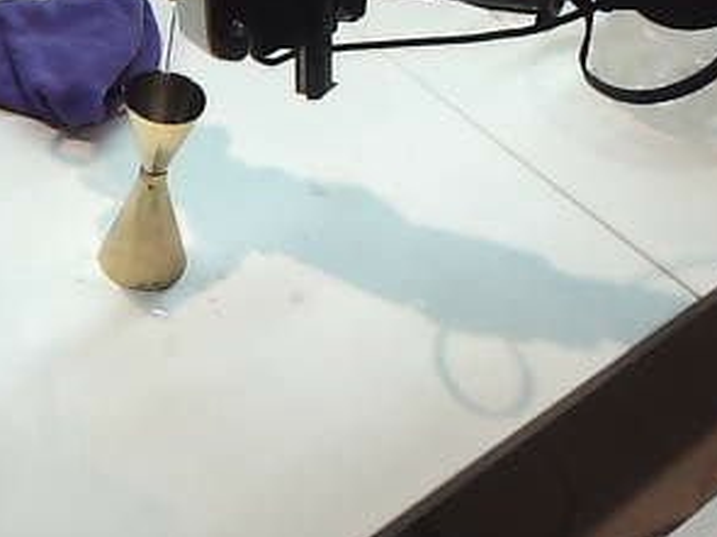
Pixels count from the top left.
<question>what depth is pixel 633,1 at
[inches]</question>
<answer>18.2 in</answer>
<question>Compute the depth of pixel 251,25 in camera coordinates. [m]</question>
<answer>0.463 m</answer>
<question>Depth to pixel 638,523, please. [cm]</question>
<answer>146.6 cm</answer>
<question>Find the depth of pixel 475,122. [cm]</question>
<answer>80.2 cm</answer>
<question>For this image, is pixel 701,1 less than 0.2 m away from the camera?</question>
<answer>no</answer>
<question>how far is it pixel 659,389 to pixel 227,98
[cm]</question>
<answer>103.9 cm</answer>
